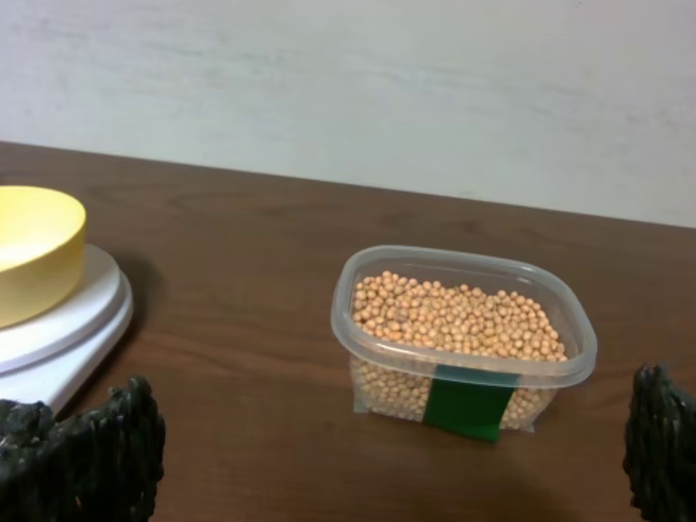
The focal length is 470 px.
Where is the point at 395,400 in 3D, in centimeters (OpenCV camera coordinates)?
(3.0, 8.6, 28.9)

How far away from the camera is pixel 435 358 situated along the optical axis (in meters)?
0.250

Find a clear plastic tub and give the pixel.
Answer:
(473, 403)

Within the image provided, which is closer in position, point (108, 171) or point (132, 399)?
point (132, 399)

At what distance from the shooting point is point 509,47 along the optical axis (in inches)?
20.54

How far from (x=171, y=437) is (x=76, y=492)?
0.736ft

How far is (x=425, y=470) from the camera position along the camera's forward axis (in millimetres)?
269

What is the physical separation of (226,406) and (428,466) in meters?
0.130

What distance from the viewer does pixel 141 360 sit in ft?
1.095

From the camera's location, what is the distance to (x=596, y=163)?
57.9 cm

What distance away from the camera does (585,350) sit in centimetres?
26.1

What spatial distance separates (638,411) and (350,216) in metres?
0.465

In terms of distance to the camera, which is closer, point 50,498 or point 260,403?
point 50,498

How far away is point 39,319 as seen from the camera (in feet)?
0.984

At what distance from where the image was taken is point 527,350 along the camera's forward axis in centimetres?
28.6

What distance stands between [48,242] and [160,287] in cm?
9.0

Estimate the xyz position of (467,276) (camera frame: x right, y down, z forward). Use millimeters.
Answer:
(89, 11, 342)

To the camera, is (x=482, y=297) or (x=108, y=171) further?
(x=108, y=171)
